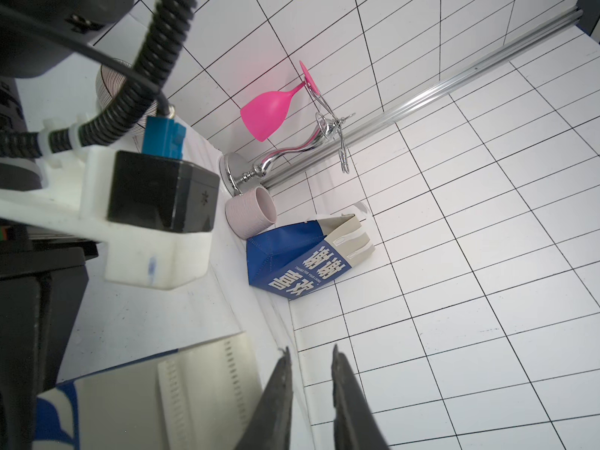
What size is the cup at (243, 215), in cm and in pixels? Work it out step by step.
True size: about 12.0 cm
Edges: (228, 223), (273, 202)
Size in the image = sqrt((273 - 228)^2 + (223 - 202)^2) = 50 px
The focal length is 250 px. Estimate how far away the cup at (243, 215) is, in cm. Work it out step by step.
Depth = focal length * true size / size in the image = 250 * 12.0 / 50 = 60.0 cm
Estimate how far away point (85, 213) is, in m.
0.09
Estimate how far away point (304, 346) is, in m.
0.68
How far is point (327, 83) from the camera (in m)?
0.66
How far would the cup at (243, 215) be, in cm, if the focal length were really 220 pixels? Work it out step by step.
Depth = focal length * true size / size in the image = 220 * 12.0 / 50 = 52.8 cm
